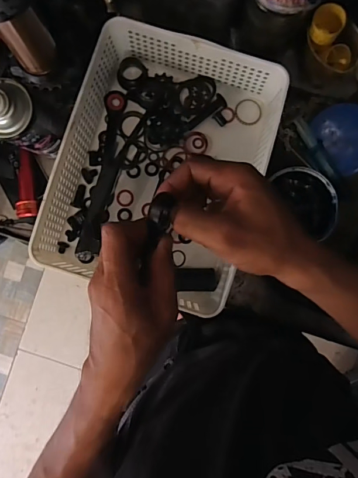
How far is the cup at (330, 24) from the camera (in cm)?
47.6
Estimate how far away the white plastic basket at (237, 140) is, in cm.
51.1
